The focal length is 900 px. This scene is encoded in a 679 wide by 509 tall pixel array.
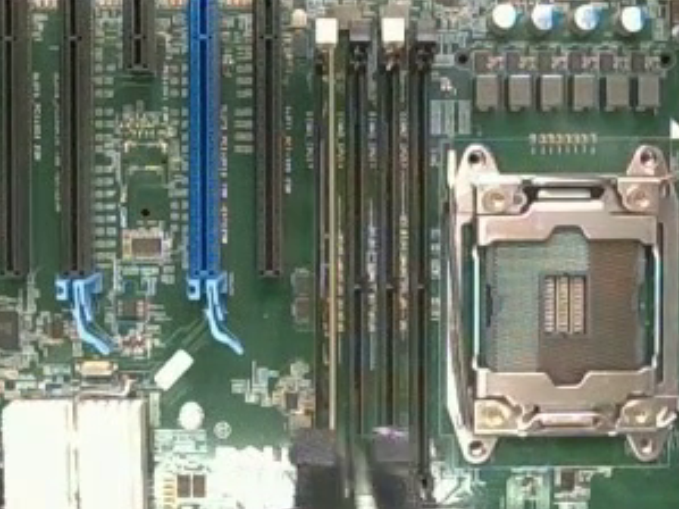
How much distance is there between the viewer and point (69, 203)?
279 millimetres

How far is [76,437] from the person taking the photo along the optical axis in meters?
0.287

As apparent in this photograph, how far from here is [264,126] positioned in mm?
284

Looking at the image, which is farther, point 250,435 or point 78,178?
point 250,435

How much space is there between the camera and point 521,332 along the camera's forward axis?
0.972 ft

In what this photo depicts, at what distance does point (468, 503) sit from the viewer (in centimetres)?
30.4

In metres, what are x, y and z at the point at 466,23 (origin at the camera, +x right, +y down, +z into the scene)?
(0.041, -0.075, 0.287)

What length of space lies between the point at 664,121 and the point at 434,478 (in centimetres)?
13.9

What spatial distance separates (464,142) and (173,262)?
10.2 cm

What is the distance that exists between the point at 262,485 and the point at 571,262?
0.124 m

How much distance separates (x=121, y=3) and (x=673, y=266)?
0.197 m

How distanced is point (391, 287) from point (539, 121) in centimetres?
7.2

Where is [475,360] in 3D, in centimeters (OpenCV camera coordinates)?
(4.4, 3.3, 29.6)

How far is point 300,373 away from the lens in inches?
11.68

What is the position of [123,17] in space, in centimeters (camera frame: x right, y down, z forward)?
(-6.8, -7.5, 27.4)

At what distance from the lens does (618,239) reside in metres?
0.292

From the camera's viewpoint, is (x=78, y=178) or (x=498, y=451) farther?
(x=498, y=451)

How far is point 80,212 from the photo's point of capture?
280 millimetres

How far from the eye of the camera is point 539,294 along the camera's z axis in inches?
11.63

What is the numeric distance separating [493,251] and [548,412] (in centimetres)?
5.5
